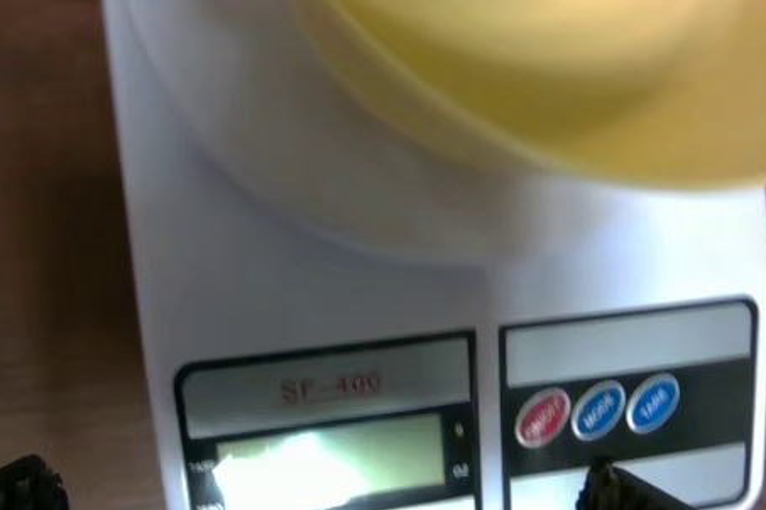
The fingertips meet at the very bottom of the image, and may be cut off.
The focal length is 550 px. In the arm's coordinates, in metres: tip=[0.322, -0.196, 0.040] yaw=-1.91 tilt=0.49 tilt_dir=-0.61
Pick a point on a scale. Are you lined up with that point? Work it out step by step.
Scale: pixel (399, 372)
Spot straight below the gripper: (304, 455)
Error right in the picture ≈ 0.021 m
Error up in the picture ≈ 0.019 m
Picture right, in the arm's axes = (cos(yaw), sin(yaw)) = (cos(-1.91), sin(-1.91)) = (-0.333, -0.943)
Picture up, in the arm's axes = (-sin(yaw), cos(yaw)) = (0.943, -0.333)
Move = error right × picture right + error up × picture up = 0.021 × (-0.333, -0.943) + 0.019 × (0.943, -0.333) = (0.011, -0.026) m
New position = tip + move = (0.322, -0.196) + (0.011, -0.026) = (0.333, -0.222) m
Distance to move = √(0.011² + (-0.026)²) = 0.028 m
Lined up (within 0.02 m)? 0.028 ≥ 0.02, so no
